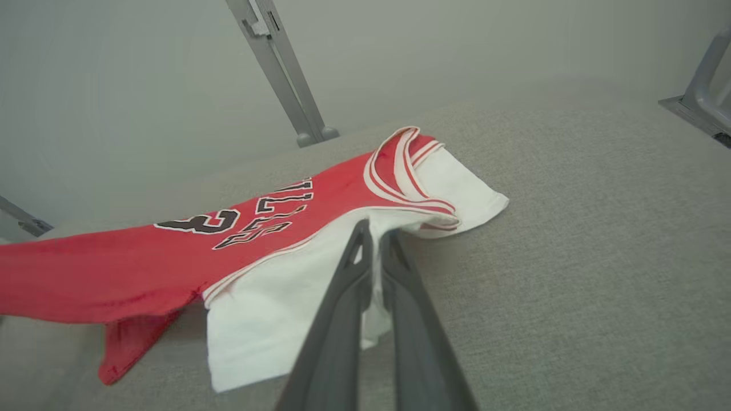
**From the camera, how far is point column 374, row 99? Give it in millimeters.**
It's roughly 666 millimeters from the lens.

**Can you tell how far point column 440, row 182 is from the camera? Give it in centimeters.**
About 29.0 centimeters.

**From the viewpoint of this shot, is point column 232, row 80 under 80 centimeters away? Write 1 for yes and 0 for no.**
1

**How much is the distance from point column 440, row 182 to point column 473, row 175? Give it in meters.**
Estimated: 0.033 meters.

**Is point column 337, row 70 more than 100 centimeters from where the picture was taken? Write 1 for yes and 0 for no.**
0

